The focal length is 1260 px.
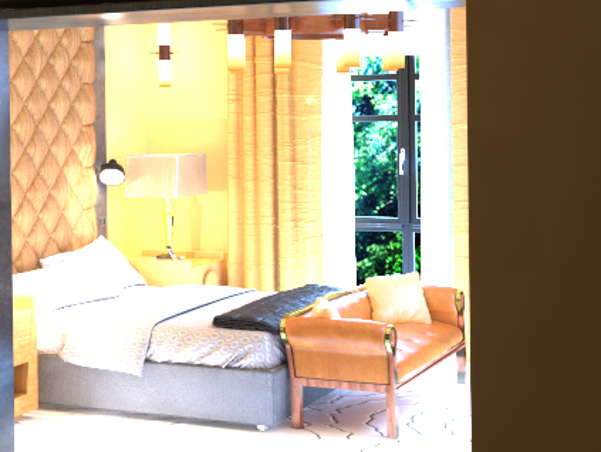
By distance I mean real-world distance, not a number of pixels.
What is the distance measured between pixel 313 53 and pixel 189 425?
3.15 m

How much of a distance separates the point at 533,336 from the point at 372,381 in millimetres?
2918

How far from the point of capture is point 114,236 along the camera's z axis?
9273 mm

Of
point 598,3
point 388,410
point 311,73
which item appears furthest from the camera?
point 311,73

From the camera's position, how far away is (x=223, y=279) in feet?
31.0

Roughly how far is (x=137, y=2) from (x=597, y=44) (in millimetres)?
1923

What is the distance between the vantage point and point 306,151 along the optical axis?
357 inches

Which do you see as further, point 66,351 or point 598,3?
point 66,351

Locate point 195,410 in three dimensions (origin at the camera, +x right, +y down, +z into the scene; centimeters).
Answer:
(-58, 100, 694)

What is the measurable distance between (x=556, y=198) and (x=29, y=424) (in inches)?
159

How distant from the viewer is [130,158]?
29.5 feet

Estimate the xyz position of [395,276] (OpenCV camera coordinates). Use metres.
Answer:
(0.59, 0.31, 8.03)

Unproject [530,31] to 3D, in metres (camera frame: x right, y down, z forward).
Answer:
(0.68, -0.58, 3.80)

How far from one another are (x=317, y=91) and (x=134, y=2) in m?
4.17

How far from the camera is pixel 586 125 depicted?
3.76m

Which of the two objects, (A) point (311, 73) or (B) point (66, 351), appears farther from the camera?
(A) point (311, 73)

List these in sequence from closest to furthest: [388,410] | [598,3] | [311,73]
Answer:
[598,3] < [388,410] < [311,73]

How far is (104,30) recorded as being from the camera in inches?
352

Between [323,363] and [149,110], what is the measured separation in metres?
3.51

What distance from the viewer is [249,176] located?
361 inches

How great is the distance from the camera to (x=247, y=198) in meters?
9.18

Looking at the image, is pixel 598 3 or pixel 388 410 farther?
pixel 388 410

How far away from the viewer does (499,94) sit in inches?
151
